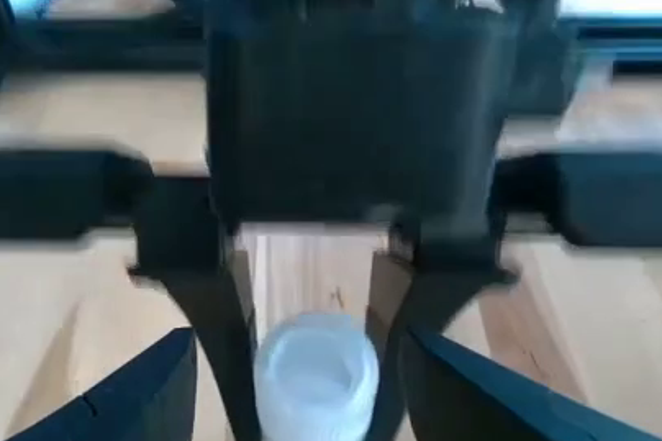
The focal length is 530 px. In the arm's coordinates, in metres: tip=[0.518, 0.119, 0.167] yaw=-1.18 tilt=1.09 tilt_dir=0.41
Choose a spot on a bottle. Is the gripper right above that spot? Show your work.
Bottle: at (315, 395)
Going straight down, the gripper lands at: (302, 412)
Offset right in the image ≈ 0.004 m
Offset up in the image ≈ 0.004 m
Image right, in the arm's axes = (cos(yaw), sin(yaw)) = (cos(-1.18), sin(-1.18)) = (0.381, -0.925)
Image up, in the arm's axes = (-sin(yaw), cos(yaw)) = (0.925, 0.381)
Move = offset right × image right + offset up × image up = 0.004 × (0.381, -0.925) + 0.004 × (0.925, 0.381) = (0.005, -0.002) m
Target = tip + move = (0.518, 0.119) + (0.005, -0.002) = (0.523, 0.117) m
Length of the move = √(0.005² + (-0.002)²) = 0.005 m
Lined up (within 0.02 m)? 0.005 < 0.02, so yes
